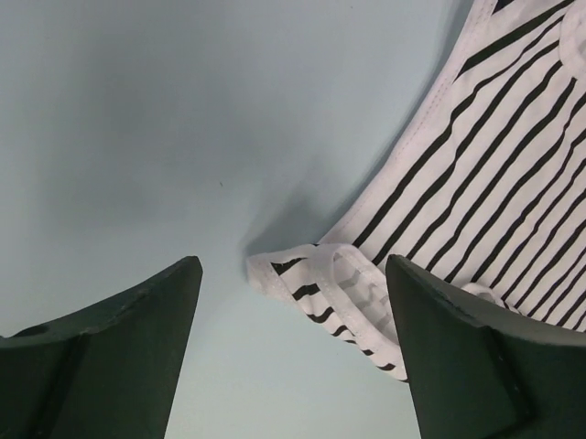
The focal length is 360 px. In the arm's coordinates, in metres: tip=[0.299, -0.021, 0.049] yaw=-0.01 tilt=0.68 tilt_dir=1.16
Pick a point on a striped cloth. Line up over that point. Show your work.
Striped cloth: at (477, 196)
Spot straight below the gripper: (267, 230)
Error right in the image ≈ 0.132 m
Error up in the image ≈ 0.010 m
Image right, in the arm's axes = (cos(yaw), sin(yaw)) = (cos(-0.01), sin(-0.01)) = (1.000, -0.010)
Image up, in the arm's axes = (-sin(yaw), cos(yaw)) = (0.010, 1.000)
Move = error right * image right + error up * image up = 0.132 * (1.000, -0.010) + 0.010 * (0.010, 1.000) = (0.132, 0.009) m
New position = tip + move = (0.299, -0.021) + (0.132, 0.009) = (0.431, -0.012) m
Distance to move = sqrt(0.132^2 + 0.009^2) = 0.132 m
Lined up to begin with (within 0.02 m)? 0.132 >= 0.02, so no
